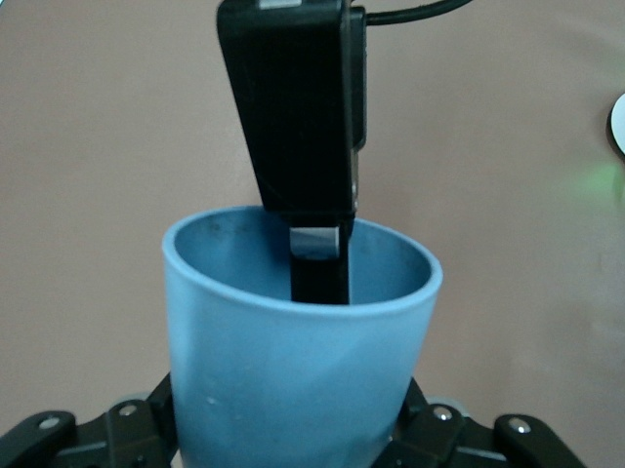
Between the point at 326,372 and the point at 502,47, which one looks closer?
the point at 326,372

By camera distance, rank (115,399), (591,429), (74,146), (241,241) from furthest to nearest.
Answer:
(591,429) > (74,146) > (115,399) > (241,241)

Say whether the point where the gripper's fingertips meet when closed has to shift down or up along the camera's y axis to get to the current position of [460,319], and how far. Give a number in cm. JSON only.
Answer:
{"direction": "down", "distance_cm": 5.4}

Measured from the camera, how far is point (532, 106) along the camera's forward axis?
1.965 feet

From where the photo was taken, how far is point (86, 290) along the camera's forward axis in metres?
0.478

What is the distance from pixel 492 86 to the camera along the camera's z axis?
595mm

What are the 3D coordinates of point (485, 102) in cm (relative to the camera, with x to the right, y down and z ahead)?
(26.6, -21.2, 58.8)

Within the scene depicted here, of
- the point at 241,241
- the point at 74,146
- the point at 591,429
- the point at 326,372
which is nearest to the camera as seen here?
the point at 326,372

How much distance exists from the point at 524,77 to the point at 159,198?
0.593 m

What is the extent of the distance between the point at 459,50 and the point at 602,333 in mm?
487

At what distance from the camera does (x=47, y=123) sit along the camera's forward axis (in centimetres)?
50.3

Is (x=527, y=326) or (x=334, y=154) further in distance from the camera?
(x=527, y=326)

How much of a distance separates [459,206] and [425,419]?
50.0cm

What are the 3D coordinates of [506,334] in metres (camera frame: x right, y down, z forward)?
(0.275, 0.140, 0.543)

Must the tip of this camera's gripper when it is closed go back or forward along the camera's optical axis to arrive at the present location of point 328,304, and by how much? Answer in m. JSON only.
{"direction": "back", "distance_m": 0.026}

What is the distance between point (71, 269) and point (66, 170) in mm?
133

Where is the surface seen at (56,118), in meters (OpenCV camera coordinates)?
(-0.349, -0.162, 0.505)

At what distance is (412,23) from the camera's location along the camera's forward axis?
59.4cm

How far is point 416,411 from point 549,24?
747 millimetres

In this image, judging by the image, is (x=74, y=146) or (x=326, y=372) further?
(x=74, y=146)

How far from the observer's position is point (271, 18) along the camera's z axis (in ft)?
0.281

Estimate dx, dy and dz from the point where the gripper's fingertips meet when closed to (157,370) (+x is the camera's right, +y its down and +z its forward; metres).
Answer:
(-0.189, 0.106, 0.311)

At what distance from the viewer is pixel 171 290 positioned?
0.093 metres

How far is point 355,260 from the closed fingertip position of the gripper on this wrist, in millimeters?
61

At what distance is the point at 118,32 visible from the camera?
21.06 inches

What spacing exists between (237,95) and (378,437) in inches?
4.05

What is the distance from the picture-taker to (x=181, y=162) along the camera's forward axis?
519mm
